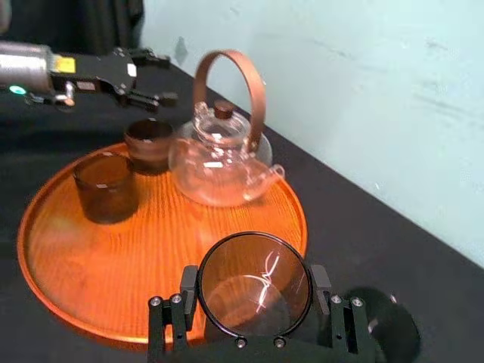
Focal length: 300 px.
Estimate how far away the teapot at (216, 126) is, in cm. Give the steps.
Actual span: about 18.5 cm
Endpoints: (201, 62), (235, 205)
Span in pixels = sqrt((235 - 201)^2 + (205 - 62)^2) = 147 px
Depth = focal length * actual span / span in pixels = 300 * 18.5 / 147 = 37.8 cm
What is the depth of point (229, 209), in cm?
40.1
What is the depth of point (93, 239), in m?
0.34
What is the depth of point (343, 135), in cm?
49.1
